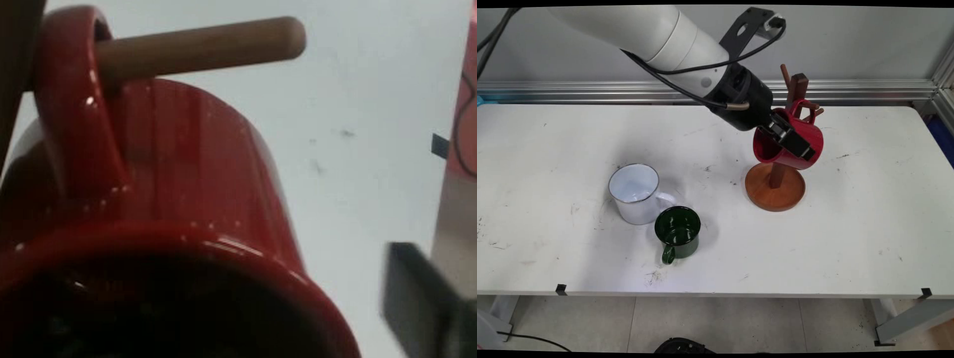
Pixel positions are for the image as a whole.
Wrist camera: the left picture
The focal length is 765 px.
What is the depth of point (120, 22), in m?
0.546
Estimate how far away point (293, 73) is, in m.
0.567
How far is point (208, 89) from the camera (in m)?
0.537
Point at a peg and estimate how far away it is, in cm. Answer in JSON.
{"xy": [212, 47], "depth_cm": 14.7}
